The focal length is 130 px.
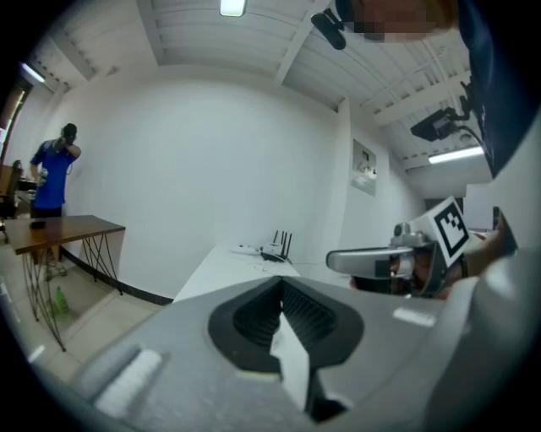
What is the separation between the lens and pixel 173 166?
89.1cm

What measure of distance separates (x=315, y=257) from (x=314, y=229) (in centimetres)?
31.6

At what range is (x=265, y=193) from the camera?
1.140 meters

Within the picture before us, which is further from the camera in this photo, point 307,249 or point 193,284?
point 307,249

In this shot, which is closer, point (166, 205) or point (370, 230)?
point (166, 205)

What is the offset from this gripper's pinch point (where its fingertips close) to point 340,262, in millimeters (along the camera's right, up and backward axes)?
(64, 0, -17)

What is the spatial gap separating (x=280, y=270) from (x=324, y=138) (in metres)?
1.456

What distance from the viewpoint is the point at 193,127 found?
2.995ft

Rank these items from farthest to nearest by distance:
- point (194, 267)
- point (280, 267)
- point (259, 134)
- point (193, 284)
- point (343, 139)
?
point (343, 139) → point (259, 134) → point (194, 267) → point (280, 267) → point (193, 284)

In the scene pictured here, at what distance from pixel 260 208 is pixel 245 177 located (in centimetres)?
31.1

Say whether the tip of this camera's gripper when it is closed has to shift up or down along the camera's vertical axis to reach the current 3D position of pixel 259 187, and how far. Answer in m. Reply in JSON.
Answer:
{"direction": "up", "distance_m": 0.300}

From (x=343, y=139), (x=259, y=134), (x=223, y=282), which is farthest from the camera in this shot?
(x=343, y=139)

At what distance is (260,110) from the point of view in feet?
3.534

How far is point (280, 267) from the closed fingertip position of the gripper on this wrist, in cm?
79.0

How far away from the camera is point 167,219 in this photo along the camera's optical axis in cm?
89.7

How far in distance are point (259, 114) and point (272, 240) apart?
50.10 inches

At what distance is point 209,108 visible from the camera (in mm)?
935

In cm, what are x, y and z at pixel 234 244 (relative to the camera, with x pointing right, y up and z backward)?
(-35.8, -26.0, -108.2)

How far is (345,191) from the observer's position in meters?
1.160

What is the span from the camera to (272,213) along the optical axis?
117.0 centimetres

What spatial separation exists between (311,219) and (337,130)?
1.207 m

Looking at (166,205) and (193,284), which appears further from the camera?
(166,205)

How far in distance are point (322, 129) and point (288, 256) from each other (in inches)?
59.09

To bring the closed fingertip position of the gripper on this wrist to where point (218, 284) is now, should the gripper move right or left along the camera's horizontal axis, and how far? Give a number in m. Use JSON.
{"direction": "left", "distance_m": 0.251}

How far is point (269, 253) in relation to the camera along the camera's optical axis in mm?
917

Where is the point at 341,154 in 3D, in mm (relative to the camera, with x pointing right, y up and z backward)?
(745, 683, -1264)

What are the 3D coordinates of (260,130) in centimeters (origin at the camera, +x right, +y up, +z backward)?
(-13.8, 82.2, -109.2)
